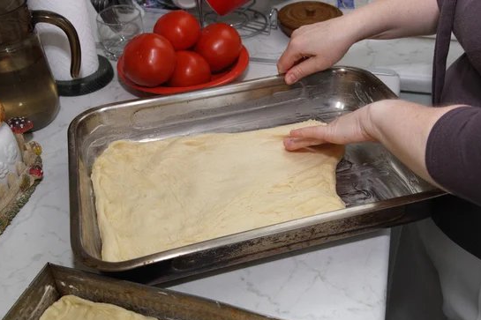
Is the stainless steel baking tray near 243,112 the larger one, or is the red ceramic bowl near 213,83?
Answer:
the stainless steel baking tray
The drinking glass near 118,27 width (centimetres)?
Answer:
7.5cm
How wide is the red tomato near 148,60, for grasping purposes (centimetres)?
Answer:
7.5cm
What's the z-distance of the red tomato near 148,60 from the camera (centimetres)?
Answer:
106.2cm
